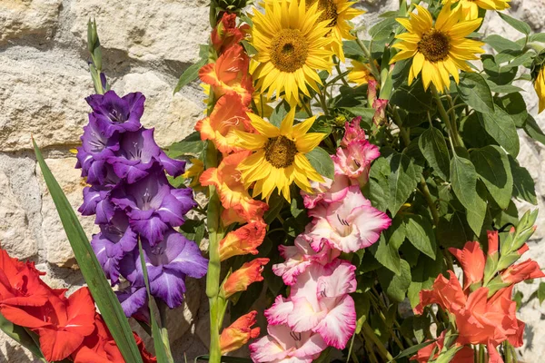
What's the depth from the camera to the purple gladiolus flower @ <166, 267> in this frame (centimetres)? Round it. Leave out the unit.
113
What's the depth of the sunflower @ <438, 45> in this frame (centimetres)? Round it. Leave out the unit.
113
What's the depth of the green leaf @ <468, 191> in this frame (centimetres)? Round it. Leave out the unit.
118
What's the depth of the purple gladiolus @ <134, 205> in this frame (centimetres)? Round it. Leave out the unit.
112
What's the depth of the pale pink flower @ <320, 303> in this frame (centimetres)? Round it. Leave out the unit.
115
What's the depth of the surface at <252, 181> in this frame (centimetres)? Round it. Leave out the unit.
110
